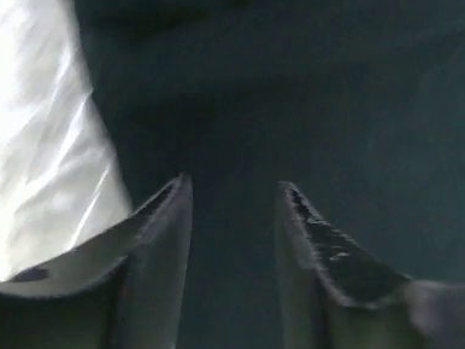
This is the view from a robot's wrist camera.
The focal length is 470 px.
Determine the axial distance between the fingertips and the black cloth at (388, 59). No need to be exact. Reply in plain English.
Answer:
Ignoring sideways offset, the black cloth at (388, 59) is ahead of the fingertips along the tool axis by 9 cm.
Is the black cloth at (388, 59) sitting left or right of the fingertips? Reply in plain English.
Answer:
In this image, the black cloth at (388, 59) sits on the gripper's right.
